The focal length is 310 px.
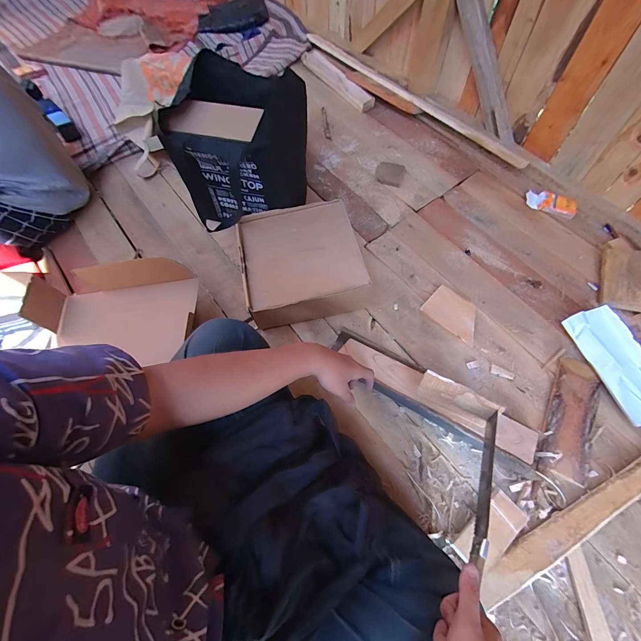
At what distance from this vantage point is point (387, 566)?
375 millimetres

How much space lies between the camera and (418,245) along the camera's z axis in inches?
31.64

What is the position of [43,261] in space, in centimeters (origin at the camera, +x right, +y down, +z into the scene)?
(-74.0, -15.9, 82.3)

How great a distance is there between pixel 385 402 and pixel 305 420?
24.3 cm

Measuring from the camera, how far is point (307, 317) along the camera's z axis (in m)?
0.70

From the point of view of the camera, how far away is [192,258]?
807mm

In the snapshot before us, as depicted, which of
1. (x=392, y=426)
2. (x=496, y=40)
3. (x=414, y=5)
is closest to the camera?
(x=392, y=426)

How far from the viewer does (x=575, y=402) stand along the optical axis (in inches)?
24.13

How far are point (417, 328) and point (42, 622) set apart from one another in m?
0.67

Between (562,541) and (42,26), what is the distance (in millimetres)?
2877

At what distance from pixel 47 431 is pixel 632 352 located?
3.158 feet

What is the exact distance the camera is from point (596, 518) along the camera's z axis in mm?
524

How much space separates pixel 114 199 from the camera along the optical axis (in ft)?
3.11

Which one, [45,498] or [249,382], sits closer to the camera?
[45,498]

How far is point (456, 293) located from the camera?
73.2cm

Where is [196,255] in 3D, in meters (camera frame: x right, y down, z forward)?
(-0.324, -0.171, 0.808)

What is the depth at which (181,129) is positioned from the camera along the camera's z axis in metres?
0.63

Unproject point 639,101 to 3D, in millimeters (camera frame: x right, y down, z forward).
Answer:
(700, -480, 676)

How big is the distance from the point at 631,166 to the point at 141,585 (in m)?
1.19

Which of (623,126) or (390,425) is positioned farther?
(623,126)

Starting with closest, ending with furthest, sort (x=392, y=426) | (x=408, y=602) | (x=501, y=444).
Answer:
(x=408, y=602), (x=501, y=444), (x=392, y=426)

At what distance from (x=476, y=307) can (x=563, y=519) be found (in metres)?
0.42
